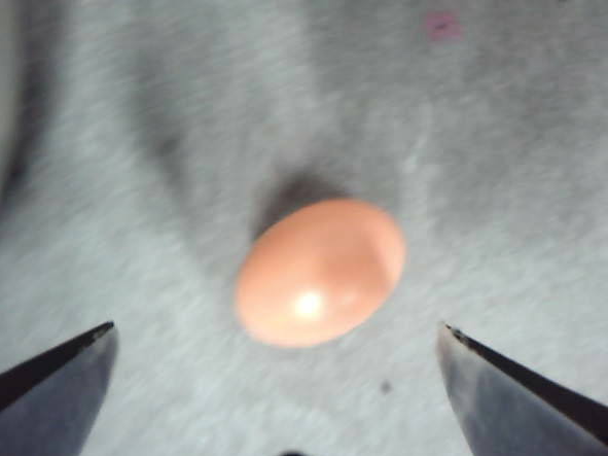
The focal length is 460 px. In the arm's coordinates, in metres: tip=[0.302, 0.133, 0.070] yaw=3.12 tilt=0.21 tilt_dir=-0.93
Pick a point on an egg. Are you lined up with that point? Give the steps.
Egg: at (323, 268)
Going straight down, the gripper lands at: (298, 328)
Offset right in the picture ≈ 0.007 m
Offset up in the picture ≈ 0.019 m
Picture right, in the arm's axes = (cos(yaw), sin(yaw)) = (cos(3.12), sin(3.12)) = (-1.000, 0.022)
Picture up, in the arm's axes = (-sin(yaw), cos(yaw)) = (-0.022, -1.000)
Move = offset right * picture right + offset up * picture up = 0.007 * (-1.000, 0.022) + 0.019 * (-0.022, -1.000) = (-0.007, -0.019) m
New position = tip + move = (0.302, 0.133) + (-0.007, -0.019) = (0.295, 0.114) m
Distance to move = sqrt((-0.007)^2 + (-0.019)^2) = 0.02025 m
Lined up (within 0.02 m)? 0.02025 >= 0.02, so no
